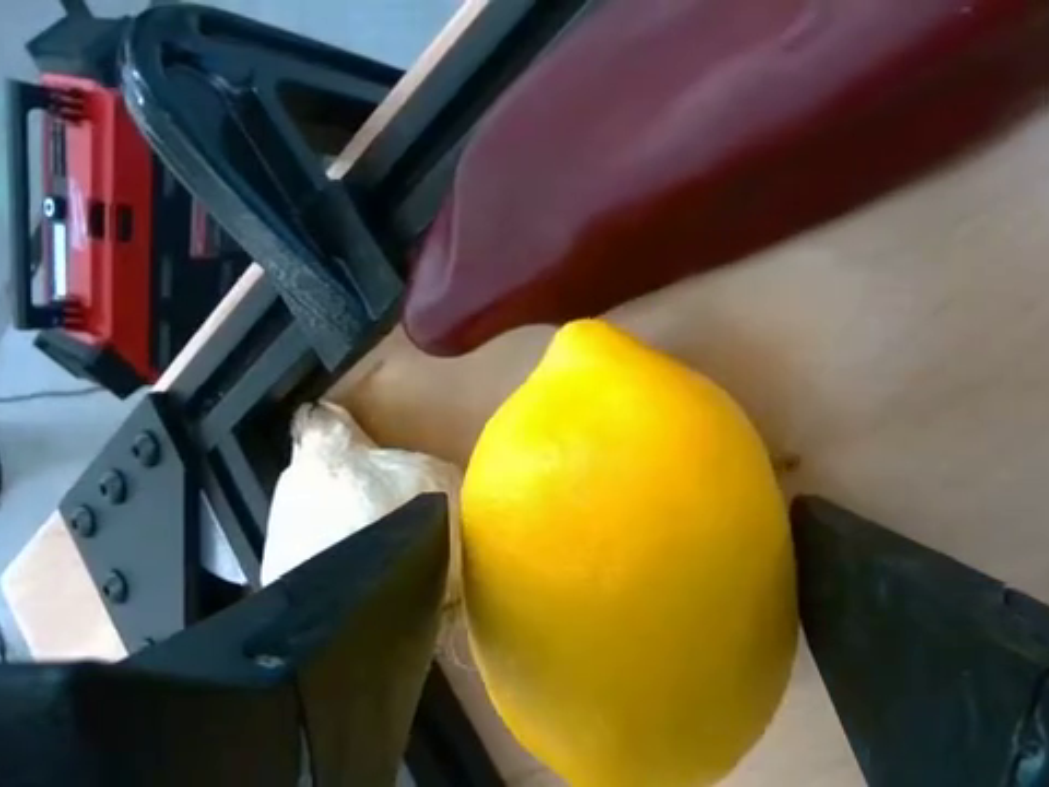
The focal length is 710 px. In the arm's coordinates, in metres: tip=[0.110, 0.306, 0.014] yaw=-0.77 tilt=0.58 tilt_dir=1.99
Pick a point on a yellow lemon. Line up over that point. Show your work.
Yellow lemon: at (608, 492)
Where the gripper would land: (626, 524)
Error right in the image ≈ 0.005 m, after correcting for the viewing angle (in raw pixels, the point is left of the landing spot)
Error up in the image ≈ 0.009 m
Image right, in the arm's axes = (cos(yaw), sin(yaw)) = (cos(-0.77), sin(-0.77)) = (0.718, -0.696)
Image up, in the arm's axes = (-sin(yaw), cos(yaw)) = (0.696, 0.718)
Move = error right × image right + error up × image up = 0.005 × (0.718, -0.696) + 0.009 × (0.696, 0.718) = (0.010, 0.003) m
Goal = tip + move = (0.110, 0.306) + (0.010, 0.003) = (0.120, 0.309) m
Distance to move = √(0.010² + 0.003²) = 0.010 m
Lined up before moving (within 0.02 m)? 0.010 < 0.02, so yes
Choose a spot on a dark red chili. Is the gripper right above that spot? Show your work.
Dark red chili: at (733, 132)
Where the gripper would land: (626, 524)
Error right in the image ≈ 0.020 m
Error up in the image ≈ 0.054 m
Image right, in the arm's axes = (cos(yaw), sin(yaw)) = (cos(-0.77), sin(-0.77)) = (0.718, -0.696)
Image up, in the arm's axes = (-sin(yaw), cos(yaw)) = (0.696, 0.718)
Move = error right × image right + error up × image up = 0.020 × (0.718, -0.696) + 0.054 × (0.696, 0.718) = (0.052, 0.025) m
Goal = tip + move = (0.110, 0.306) + (0.052, 0.025) = (0.162, 0.331) m
Distance to move = √(0.052² + 0.025²) = 0.058 m
Lined up (within 0.02 m)? 0.058 ≥ 0.02, so no
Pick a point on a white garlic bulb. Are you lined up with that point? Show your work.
White garlic bulb: at (348, 492)
Where the gripper would land: (626, 524)
Error right in the image ≈ -0.046 m
Error up in the image ≈ 0.001 m
Image right, in the arm's axes = (cos(yaw), sin(yaw)) = (cos(-0.77), sin(-0.77)) = (0.718, -0.696)
Image up, in the arm's axes = (-sin(yaw), cos(yaw)) = (0.696, 0.718)
Move = error right × image right + error up × image up = -0.046 × (0.718, -0.696) + 0.001 × (0.696, 0.718) = (-0.032, 0.033) m
Goal = tip + move = (0.110, 0.306) + (-0.032, 0.033) = (0.078, 0.339) m
Distance to move = √((-0.032)² + 0.033²) = 0.046 m
Lined up (within 0.02 m)? 0.046 ≥ 0.02, so no
